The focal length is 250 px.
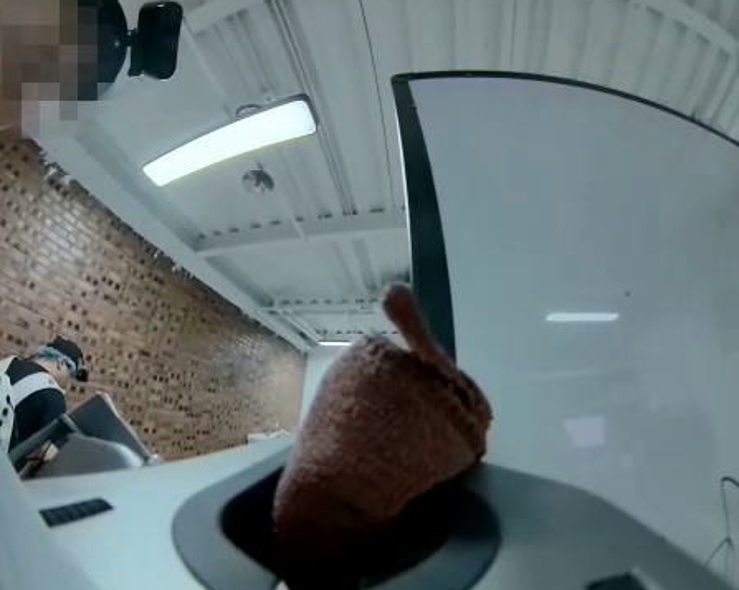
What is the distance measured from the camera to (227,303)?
271.8 centimetres

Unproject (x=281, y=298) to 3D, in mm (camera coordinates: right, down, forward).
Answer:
(-1266, 43, 3469)

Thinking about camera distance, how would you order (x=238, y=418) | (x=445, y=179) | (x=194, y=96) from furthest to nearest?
(x=238, y=418), (x=194, y=96), (x=445, y=179)

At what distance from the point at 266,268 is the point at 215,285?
63.3cm

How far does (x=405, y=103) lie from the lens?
22.1 centimetres

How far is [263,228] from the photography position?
7.199 feet

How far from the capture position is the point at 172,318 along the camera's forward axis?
6.269 ft

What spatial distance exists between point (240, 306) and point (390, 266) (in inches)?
76.83

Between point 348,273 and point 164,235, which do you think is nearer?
point 164,235

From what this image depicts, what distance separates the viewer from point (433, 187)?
0.160m

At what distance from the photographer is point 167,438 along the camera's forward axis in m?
1.657

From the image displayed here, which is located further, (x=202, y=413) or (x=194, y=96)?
(x=202, y=413)

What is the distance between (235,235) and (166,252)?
26.99 inches

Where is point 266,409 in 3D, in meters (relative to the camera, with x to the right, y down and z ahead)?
(-1.544, 1.756, 3.402)

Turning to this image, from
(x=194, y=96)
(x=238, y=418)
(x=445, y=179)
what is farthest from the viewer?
(x=238, y=418)

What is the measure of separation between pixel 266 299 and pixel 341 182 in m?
2.338

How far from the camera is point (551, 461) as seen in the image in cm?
8.6

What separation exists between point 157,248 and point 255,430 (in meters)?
2.726

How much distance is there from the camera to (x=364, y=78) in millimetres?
1112

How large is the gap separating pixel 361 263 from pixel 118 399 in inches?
102.91

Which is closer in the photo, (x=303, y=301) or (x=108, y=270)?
(x=108, y=270)

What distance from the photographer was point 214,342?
2.444 meters

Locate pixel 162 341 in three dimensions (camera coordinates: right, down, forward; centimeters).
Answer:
(-184.5, 40.9, 178.0)
